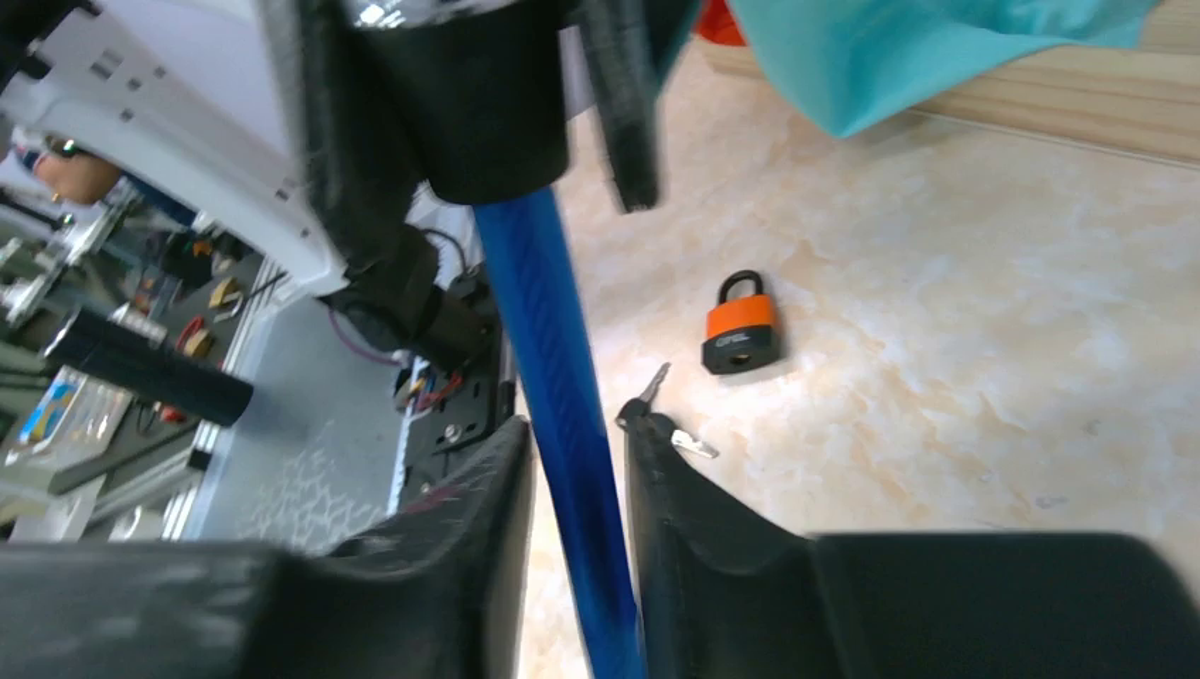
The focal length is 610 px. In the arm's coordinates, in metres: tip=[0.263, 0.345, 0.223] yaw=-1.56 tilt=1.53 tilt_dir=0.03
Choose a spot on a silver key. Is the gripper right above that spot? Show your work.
Silver key: at (698, 444)
Going straight down, the gripper lands at: (830, 609)
Offset right in the picture ≈ -0.057 m
Offset up in the picture ≈ 0.104 m
Picture right, in the arm's axes = (cos(yaw), sin(yaw)) = (cos(-1.56), sin(-1.56)) = (0.011, -1.000)
Picture up, in the arm's axes = (-sin(yaw), cos(yaw)) = (1.000, 0.011)
Move = offset right × picture right + offset up × picture up = -0.057 × (0.011, -1.000) + 0.104 × (1.000, 0.011) = (0.103, 0.058) m
New position = tip + move = (0.263, 0.345) + (0.103, 0.058) = (0.366, 0.403) m
Distance to move = √(0.103² + 0.058²) = 0.118 m
Lined up (within 0.02 m)? 0.118 ≥ 0.02, so no
